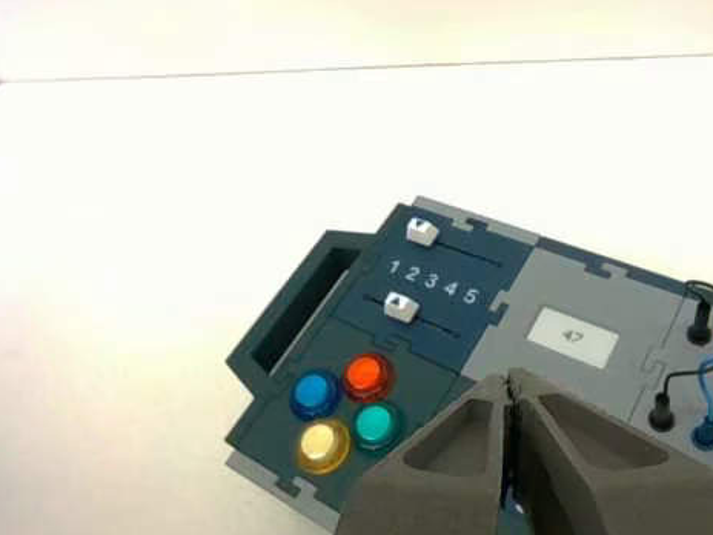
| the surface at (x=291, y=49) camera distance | 0.73 metres |
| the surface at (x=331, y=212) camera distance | 0.61 metres |
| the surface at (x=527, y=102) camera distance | 0.61 metres |
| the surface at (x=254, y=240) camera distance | 0.62 metres |
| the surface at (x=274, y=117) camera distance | 0.72 metres |
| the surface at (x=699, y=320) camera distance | 0.34 metres |
